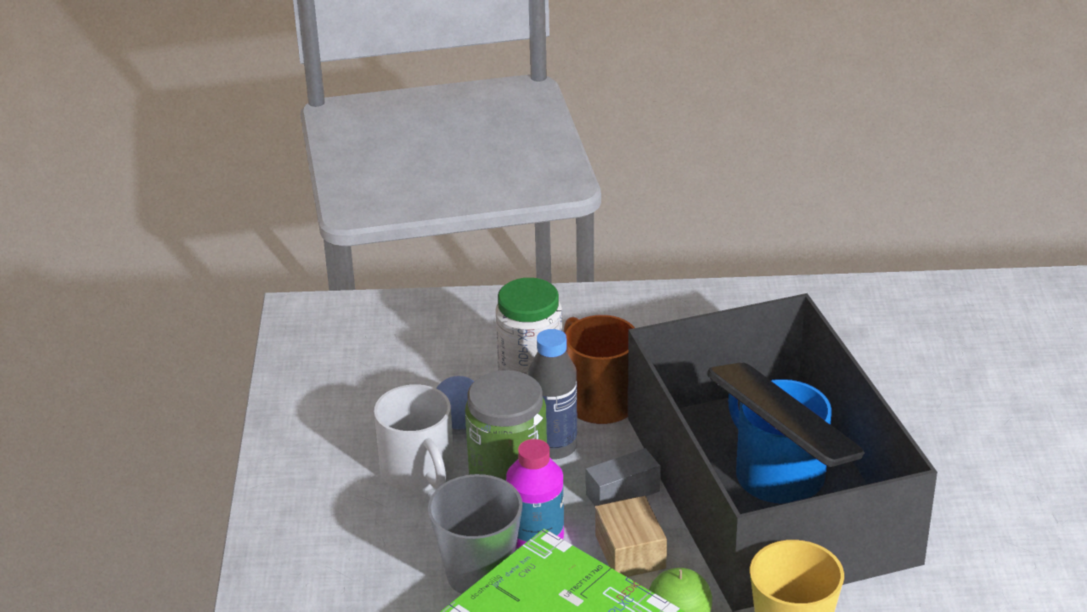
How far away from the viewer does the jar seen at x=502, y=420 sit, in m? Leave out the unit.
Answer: 1.81
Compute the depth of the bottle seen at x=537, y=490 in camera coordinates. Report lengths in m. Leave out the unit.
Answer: 1.77
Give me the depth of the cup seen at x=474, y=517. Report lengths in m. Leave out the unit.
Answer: 1.80
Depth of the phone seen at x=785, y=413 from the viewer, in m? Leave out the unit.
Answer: 1.79
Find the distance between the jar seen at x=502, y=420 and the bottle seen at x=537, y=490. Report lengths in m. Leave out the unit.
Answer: 0.08
